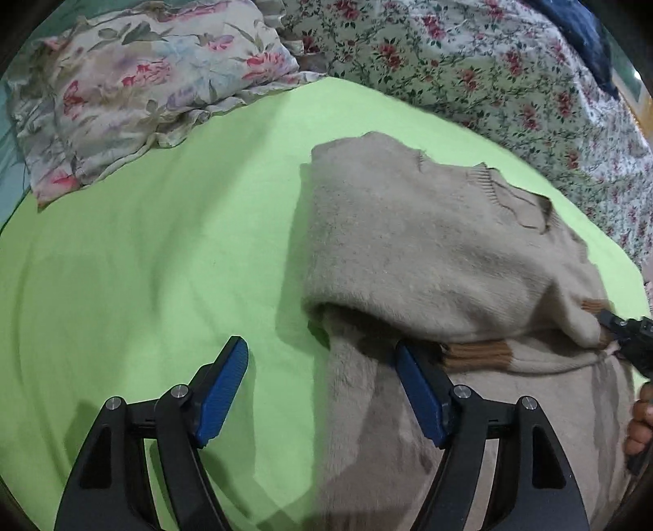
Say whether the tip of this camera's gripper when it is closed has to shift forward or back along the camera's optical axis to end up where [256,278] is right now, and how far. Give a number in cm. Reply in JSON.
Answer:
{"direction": "forward", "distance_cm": 2.8}

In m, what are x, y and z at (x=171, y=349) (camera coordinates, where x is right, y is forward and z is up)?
(-0.087, 0.122, -0.045)

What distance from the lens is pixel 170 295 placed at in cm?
14.1

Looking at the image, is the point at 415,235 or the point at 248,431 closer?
the point at 248,431

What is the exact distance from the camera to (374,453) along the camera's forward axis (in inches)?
3.96

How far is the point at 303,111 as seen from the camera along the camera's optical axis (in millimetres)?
270

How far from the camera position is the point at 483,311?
11.9 centimetres

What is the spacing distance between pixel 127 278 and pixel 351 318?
15.5 centimetres

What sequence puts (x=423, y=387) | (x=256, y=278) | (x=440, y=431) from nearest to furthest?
(x=440, y=431), (x=423, y=387), (x=256, y=278)

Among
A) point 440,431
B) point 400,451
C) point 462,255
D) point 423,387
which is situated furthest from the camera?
point 462,255

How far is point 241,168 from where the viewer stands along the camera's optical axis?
0.21 m

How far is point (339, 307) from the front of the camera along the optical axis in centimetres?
13.4

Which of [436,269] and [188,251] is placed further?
[188,251]

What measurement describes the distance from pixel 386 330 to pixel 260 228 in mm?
114

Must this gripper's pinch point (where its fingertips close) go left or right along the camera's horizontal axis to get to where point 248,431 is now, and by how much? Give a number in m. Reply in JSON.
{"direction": "left", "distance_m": 0.037}

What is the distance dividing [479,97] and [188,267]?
505 mm

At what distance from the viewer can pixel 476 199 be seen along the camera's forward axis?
0.23 m

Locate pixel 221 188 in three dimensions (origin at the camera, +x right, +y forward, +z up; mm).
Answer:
(-87, 198, 73)

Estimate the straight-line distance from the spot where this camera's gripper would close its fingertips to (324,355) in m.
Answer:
0.01

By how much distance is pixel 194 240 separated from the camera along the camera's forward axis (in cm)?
16.7

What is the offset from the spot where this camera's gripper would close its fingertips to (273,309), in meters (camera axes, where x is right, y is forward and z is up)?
(-0.029, 0.018, 0.013)

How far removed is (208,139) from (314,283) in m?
0.23

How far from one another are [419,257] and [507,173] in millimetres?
335

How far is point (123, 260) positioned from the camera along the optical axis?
0.14 meters

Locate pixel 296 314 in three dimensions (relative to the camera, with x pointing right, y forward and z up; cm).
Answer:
(-1.5, 14.9, -2.5)

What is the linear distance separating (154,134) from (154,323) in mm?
223
